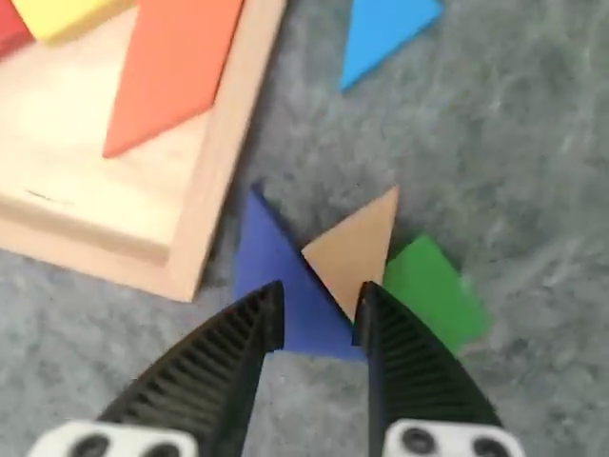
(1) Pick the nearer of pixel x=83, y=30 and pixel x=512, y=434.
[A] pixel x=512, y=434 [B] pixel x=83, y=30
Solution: [B]
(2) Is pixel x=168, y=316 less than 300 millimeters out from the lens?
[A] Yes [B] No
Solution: [A]
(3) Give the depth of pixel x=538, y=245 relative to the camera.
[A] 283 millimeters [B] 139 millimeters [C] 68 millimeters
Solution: [B]
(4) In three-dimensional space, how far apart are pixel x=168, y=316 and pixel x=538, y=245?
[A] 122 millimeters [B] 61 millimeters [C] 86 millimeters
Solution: [A]
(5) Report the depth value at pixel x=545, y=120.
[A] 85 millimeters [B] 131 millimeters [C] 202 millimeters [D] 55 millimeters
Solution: [B]
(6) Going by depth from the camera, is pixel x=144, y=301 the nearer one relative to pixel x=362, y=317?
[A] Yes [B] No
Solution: [B]
